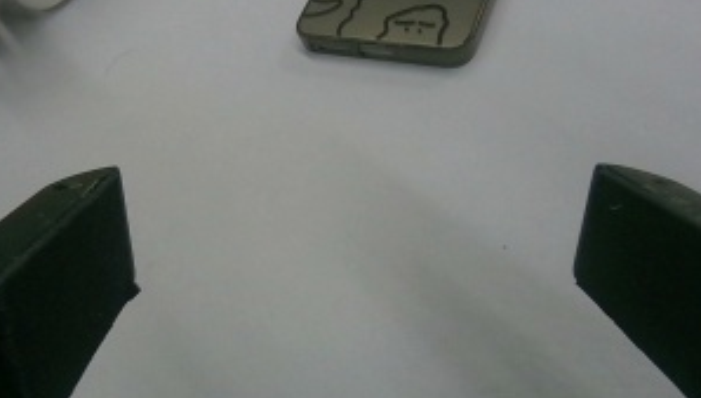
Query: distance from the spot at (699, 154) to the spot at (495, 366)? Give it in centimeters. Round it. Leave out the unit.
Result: 9
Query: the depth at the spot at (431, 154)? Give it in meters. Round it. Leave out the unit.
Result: 0.19
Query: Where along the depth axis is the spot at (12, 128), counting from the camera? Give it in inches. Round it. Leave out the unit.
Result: 10
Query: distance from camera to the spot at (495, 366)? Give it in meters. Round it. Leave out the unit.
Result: 0.15
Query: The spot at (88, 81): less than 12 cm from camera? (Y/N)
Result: N
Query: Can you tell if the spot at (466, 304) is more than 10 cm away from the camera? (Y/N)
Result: Y
